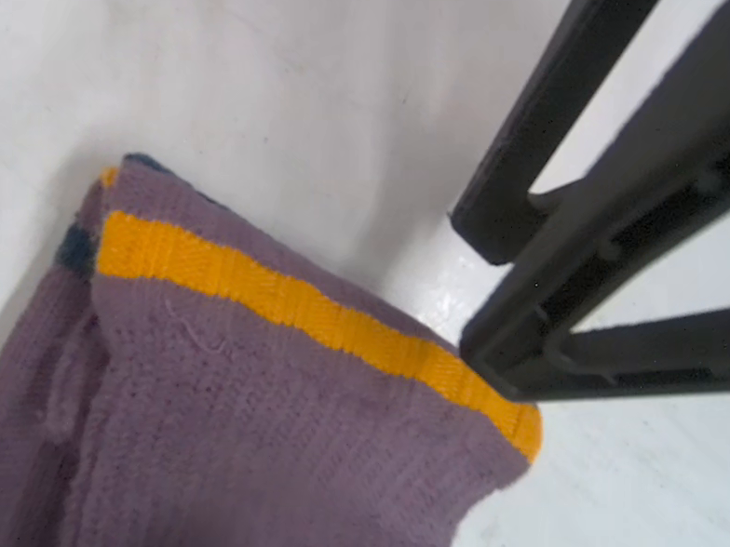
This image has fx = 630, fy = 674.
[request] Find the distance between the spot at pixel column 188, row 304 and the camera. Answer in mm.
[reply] 104 millimeters.
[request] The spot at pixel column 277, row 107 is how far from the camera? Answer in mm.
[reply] 139 millimeters.
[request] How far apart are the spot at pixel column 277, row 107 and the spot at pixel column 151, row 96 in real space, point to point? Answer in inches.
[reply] 1.1 inches.
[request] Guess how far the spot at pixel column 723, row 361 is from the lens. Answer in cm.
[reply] 8.8 centimeters.
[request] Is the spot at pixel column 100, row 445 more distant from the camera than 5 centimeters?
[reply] Yes.
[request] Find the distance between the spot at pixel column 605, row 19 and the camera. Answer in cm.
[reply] 9.9 centimeters.
